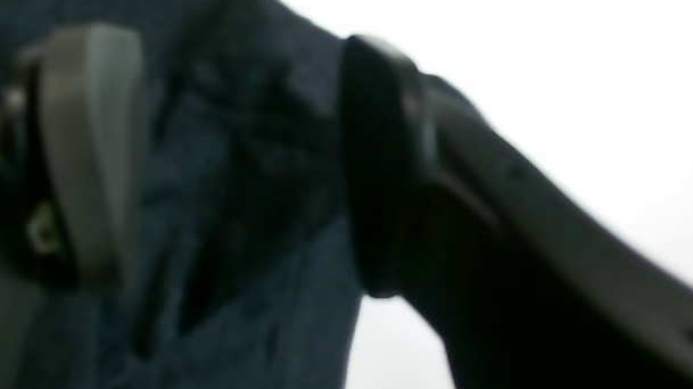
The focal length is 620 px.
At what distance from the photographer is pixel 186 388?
14.9 cm

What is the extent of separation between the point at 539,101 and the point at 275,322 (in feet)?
0.39

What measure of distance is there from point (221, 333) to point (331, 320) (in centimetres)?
3.0

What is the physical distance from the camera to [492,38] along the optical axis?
0.21m

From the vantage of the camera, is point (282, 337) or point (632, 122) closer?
point (282, 337)

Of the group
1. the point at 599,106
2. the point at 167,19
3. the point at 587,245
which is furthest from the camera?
the point at 599,106

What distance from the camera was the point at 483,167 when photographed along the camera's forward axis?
0.08m

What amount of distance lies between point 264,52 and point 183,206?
4.1 cm

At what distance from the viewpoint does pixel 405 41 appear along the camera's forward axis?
19.2 centimetres

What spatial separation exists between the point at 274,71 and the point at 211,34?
18mm

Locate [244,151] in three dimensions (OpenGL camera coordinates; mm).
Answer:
(-25, 10, -148)

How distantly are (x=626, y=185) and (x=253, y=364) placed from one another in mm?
154

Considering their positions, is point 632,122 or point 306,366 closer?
point 306,366

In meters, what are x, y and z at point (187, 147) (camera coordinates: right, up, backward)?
(-0.038, 0.011, -0.143)

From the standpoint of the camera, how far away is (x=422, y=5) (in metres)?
0.20

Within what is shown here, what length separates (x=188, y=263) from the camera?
0.483ft

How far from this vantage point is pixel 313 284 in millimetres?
162

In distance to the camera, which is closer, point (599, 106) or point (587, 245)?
point (587, 245)

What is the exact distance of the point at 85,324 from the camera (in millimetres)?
137

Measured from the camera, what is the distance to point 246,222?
15.0 centimetres

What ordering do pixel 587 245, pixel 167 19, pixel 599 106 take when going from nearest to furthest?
pixel 587 245 → pixel 167 19 → pixel 599 106

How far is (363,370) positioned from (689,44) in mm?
172

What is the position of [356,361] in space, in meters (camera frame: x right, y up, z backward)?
(0.002, -0.049, -0.194)
